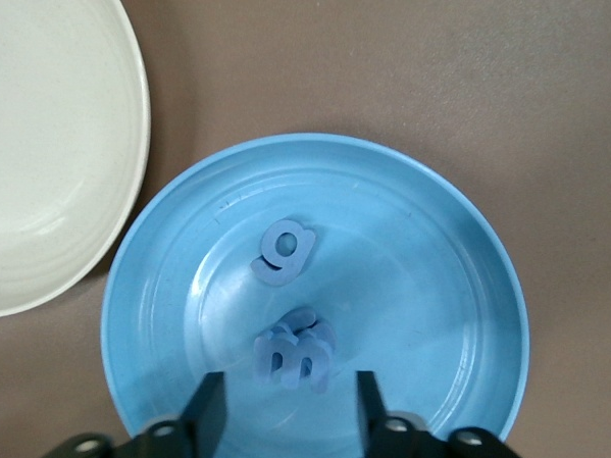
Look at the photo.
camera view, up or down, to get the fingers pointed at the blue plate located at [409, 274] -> up
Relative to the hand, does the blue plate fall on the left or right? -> right
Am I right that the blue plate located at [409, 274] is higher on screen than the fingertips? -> yes
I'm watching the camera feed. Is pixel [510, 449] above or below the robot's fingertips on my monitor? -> below
